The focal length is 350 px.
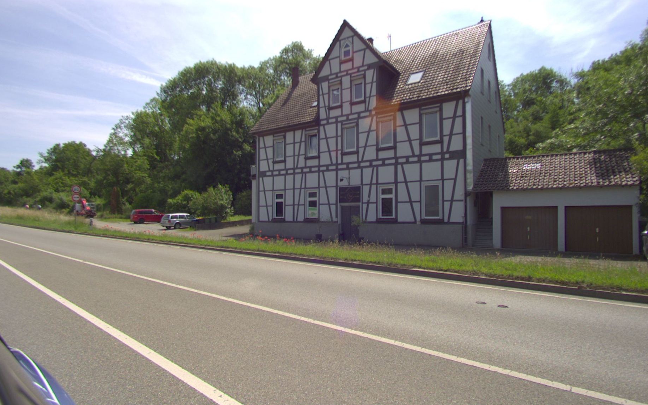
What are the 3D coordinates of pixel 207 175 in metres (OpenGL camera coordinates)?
(-17.11, 3.88, -52.03)

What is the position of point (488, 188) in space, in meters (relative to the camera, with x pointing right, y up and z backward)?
(8.51, 0.71, -18.30)

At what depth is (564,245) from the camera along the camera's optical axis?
16529 mm

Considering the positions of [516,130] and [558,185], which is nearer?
[558,185]

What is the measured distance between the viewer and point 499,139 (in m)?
26.6

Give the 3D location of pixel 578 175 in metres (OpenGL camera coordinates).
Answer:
(12.08, 1.25, -16.81)

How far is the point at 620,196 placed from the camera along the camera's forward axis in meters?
15.4

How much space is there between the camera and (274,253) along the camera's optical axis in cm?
1116

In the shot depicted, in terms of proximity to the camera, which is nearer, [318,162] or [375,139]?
[375,139]

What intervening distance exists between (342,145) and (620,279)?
18641 mm

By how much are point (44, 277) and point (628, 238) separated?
21002 mm

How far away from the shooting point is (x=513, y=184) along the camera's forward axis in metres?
18.0

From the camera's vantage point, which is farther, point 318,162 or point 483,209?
point 318,162

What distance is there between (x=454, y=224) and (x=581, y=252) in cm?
572

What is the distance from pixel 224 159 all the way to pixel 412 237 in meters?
38.3

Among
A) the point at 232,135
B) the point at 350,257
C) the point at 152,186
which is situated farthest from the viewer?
the point at 152,186

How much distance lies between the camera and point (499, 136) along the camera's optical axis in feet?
87.1

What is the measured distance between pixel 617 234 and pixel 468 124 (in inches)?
326

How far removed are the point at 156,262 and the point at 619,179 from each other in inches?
734

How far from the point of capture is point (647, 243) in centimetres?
1424

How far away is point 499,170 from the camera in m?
19.8

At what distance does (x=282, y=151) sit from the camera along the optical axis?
27.3 m

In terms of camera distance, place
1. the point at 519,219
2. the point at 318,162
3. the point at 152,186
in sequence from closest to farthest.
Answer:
the point at 519,219 < the point at 318,162 < the point at 152,186
